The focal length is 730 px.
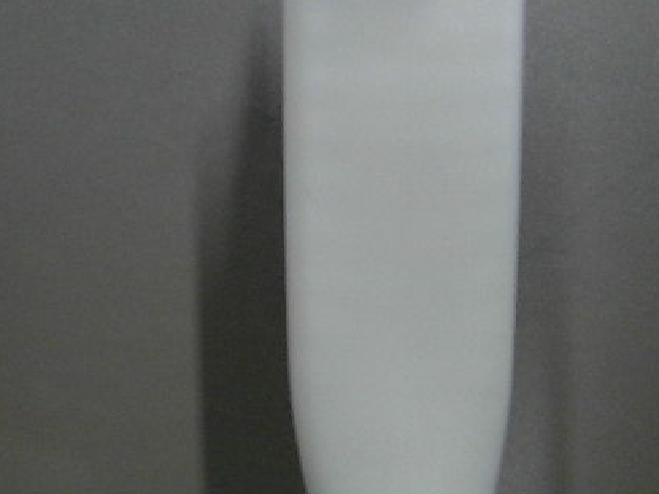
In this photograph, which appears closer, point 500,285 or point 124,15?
point 500,285

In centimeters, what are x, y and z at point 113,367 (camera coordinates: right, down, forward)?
(-6.6, 3.7, 22.4)

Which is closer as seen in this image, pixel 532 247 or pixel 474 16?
pixel 474 16

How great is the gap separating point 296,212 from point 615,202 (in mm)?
138

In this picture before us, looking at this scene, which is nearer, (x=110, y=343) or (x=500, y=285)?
(x=500, y=285)

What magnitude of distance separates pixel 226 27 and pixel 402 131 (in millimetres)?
125

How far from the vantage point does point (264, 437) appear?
8.78 inches

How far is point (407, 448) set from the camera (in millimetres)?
118

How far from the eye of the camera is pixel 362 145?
11.5 cm

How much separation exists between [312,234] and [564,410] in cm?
13.8

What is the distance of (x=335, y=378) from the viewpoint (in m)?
0.119

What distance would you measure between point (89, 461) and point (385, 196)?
0.154 m

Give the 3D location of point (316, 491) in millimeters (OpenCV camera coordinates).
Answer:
(-2, 41, 123)

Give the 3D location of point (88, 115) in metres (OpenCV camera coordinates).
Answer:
(-0.073, -0.040, 0.223)

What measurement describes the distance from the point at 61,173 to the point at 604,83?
16.7 cm

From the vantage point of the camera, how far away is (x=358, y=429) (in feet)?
0.389

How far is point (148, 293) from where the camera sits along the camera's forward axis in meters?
0.223

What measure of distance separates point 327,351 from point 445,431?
23 millimetres

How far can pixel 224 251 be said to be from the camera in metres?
0.223

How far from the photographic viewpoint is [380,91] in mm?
115

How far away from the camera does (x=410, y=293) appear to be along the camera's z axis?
4.58 inches
